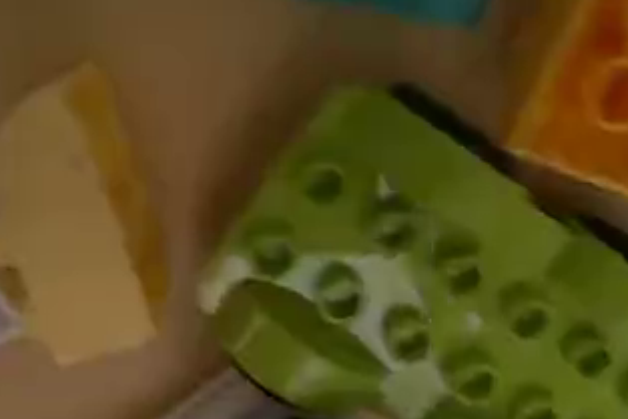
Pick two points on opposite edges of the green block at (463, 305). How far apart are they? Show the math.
Physical size ≈ 4.8 cm
Endpoints: (388, 416), (533, 205)
Size in pixels = √((533 - 388)² + (416 - 205)²) = 256 px
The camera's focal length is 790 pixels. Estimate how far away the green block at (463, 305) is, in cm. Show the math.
Distance = focal length × physical size / size in pixels = 790 × 4.8 / 256 = 14.8 cm
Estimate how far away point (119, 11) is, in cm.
15.1
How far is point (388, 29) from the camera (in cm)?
15.2
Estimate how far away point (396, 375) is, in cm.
14.7
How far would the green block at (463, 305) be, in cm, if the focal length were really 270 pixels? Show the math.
Distance = focal length × physical size / size in pixels = 270 × 4.8 / 256 = 5.1 cm
